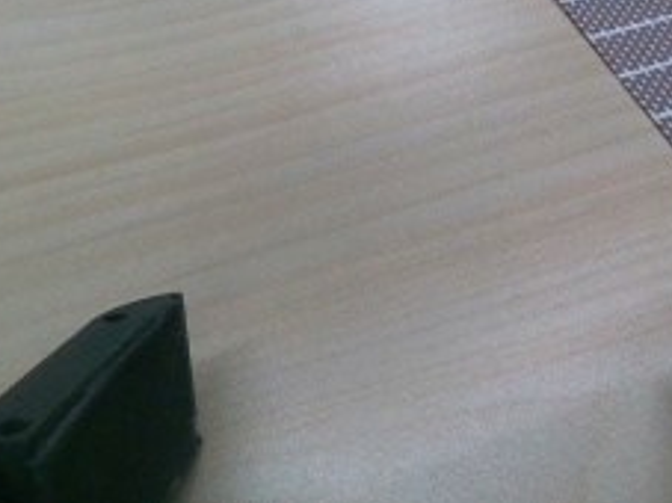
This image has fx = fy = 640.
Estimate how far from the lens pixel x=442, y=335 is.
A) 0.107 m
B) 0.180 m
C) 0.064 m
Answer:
A
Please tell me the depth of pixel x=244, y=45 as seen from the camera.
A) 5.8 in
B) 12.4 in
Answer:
A
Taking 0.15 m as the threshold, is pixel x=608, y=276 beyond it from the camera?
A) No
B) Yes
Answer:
A
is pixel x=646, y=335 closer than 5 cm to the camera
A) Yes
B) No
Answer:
B
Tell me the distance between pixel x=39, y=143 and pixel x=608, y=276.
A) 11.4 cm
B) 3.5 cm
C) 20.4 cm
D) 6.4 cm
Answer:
A
